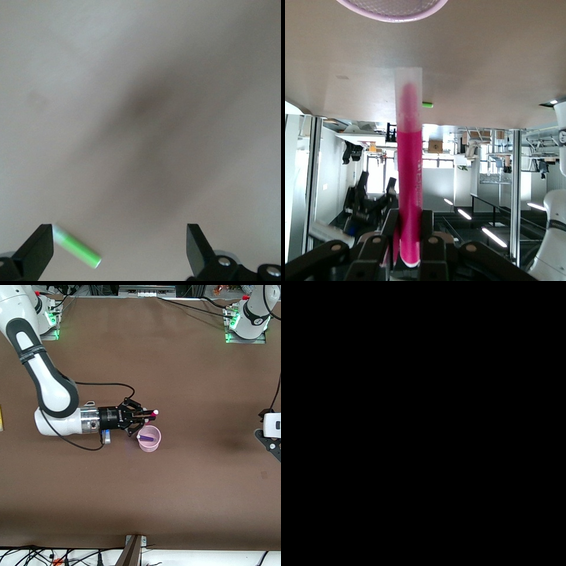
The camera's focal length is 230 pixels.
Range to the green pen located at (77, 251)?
around 437 mm
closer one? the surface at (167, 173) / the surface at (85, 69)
the surface at (85, 69)
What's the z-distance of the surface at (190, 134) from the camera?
around 378 mm
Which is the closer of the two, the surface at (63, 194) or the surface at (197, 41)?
the surface at (197, 41)
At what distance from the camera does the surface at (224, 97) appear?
around 356 mm
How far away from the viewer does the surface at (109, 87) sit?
around 330 mm
